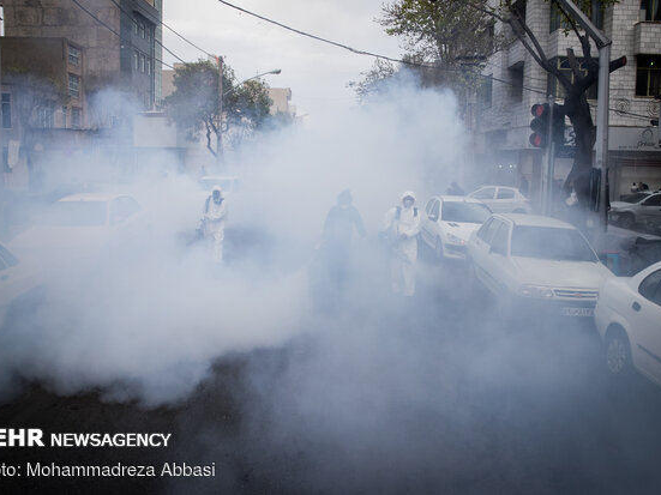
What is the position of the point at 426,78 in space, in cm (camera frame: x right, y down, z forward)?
(417, -737, 2546)

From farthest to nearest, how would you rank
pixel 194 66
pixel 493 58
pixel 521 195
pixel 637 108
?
pixel 194 66
pixel 493 58
pixel 637 108
pixel 521 195

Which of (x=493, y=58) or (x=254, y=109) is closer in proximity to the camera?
(x=493, y=58)

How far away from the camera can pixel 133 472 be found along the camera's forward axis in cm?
360

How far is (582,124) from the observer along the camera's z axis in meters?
12.9

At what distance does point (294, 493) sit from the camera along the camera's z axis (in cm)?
337

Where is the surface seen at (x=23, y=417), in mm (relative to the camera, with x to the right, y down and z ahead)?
(-2268, 1258, 4252)

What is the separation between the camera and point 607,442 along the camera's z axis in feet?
13.8

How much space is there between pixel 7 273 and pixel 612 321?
585 cm

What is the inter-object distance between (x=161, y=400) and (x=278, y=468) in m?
1.43

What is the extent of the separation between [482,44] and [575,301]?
2337cm

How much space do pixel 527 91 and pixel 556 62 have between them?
7.49ft

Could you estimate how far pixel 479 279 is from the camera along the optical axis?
354 inches

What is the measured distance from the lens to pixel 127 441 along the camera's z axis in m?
3.98

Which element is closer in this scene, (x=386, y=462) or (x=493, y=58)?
(x=386, y=462)

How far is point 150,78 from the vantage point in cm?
5054

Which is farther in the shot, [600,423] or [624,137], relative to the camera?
[624,137]

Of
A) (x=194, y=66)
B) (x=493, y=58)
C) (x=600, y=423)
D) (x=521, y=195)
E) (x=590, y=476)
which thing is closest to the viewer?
(x=590, y=476)

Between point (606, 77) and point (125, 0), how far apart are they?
139 feet

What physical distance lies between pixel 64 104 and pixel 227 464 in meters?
34.0

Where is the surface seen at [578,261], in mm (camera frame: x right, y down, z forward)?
(3249, 189, 7698)

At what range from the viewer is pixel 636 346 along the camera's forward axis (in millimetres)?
5098

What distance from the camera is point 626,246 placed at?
15.7 metres
